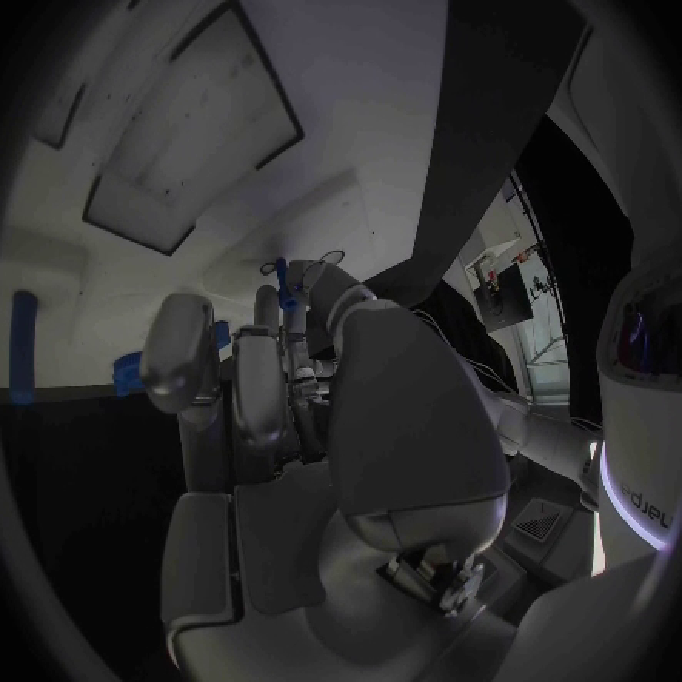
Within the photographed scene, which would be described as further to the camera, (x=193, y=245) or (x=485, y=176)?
(x=485, y=176)

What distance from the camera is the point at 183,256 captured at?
0.094 metres

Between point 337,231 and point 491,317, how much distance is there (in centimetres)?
195.4

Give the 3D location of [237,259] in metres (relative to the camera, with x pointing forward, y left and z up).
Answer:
(0.118, 0.065, 0.041)

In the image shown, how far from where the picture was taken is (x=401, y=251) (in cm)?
21.8

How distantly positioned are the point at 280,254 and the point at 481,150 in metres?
0.155

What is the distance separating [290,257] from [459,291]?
162.9 centimetres

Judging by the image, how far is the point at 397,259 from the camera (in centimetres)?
23.5

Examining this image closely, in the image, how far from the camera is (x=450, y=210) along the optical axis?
0.170 metres

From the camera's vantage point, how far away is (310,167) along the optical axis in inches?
3.28

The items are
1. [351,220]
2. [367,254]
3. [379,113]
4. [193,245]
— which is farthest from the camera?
[367,254]

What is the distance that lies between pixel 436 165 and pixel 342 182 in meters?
0.067

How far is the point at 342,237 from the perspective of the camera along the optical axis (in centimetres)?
14.0

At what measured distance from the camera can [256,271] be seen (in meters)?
0.138

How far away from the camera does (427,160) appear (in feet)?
0.335

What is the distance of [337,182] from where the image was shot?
9.6 cm

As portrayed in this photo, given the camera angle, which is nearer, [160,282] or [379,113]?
[379,113]

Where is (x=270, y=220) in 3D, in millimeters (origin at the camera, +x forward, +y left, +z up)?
(101, 38, 52)

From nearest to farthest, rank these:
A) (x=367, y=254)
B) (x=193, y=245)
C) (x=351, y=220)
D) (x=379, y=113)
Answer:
(x=379, y=113) < (x=193, y=245) < (x=351, y=220) < (x=367, y=254)

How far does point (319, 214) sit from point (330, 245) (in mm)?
33

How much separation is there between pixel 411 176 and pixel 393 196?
1.7 cm

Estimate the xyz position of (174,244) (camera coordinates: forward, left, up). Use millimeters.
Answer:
(63, 66, 31)

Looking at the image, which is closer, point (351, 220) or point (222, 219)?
point (222, 219)
